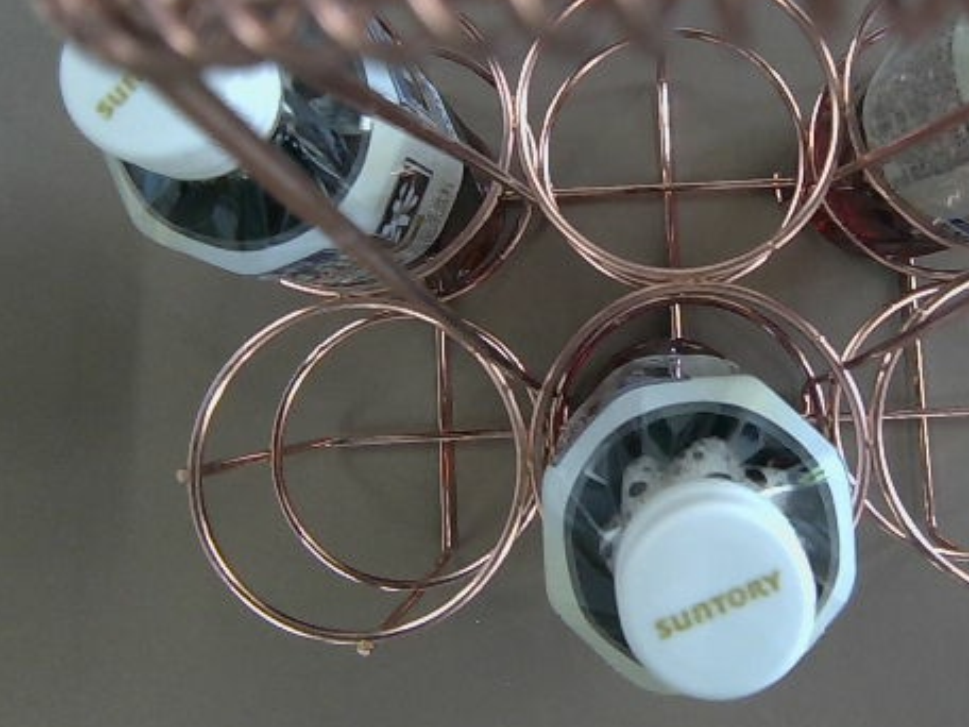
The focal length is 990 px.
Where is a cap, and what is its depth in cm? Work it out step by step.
Location: (717, 594)
Opposite edges: (715, 479), (715, 698)
Size in pixels = 698 − 479 = 219 px
True size ≈ 3.2 cm
Distance from the camera = focal length × true size / size in pixels = 990 × 3.2 / 219 = 14.5 cm
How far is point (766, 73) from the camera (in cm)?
35.1
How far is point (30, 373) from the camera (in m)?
0.372
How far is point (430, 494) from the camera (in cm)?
36.7
